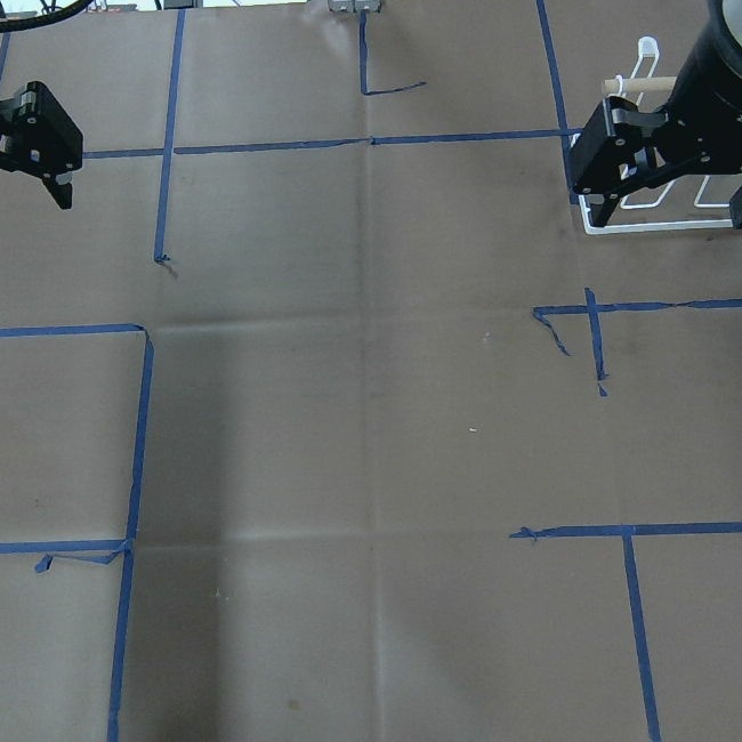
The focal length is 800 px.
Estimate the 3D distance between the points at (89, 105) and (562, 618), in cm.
82.9
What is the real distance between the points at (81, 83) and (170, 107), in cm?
13.0
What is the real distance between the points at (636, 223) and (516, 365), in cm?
22.6
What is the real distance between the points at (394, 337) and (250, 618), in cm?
32.3
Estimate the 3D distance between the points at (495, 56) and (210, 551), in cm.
70.1
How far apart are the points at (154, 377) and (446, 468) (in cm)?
32.9
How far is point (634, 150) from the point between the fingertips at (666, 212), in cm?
7.5
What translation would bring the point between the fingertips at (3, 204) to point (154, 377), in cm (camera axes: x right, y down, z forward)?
4.0, 14.3, 28.6
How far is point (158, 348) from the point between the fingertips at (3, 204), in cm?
32.3
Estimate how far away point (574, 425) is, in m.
0.824
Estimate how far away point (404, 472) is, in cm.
80.8
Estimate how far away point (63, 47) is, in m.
1.084
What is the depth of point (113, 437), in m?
0.843
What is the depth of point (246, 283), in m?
0.913
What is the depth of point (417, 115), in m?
0.995
